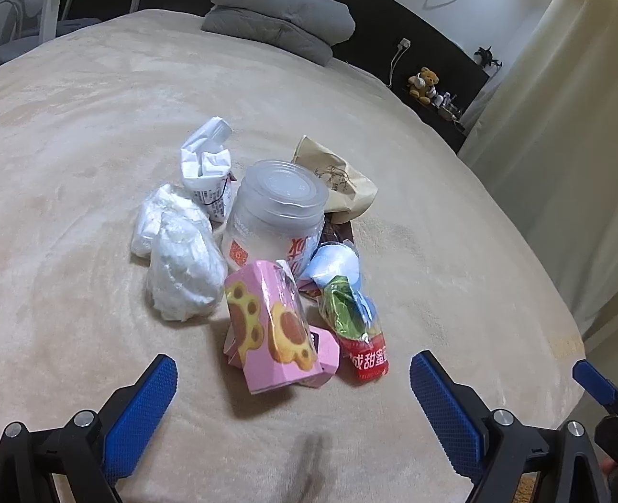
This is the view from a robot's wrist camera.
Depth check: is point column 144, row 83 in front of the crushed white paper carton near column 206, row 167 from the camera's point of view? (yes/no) No.
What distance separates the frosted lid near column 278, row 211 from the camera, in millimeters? 186
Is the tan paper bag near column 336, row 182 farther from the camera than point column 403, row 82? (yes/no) No.
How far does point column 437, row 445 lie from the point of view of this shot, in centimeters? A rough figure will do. 19
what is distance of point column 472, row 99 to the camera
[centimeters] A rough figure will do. 189
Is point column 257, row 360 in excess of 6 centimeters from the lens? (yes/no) Yes.
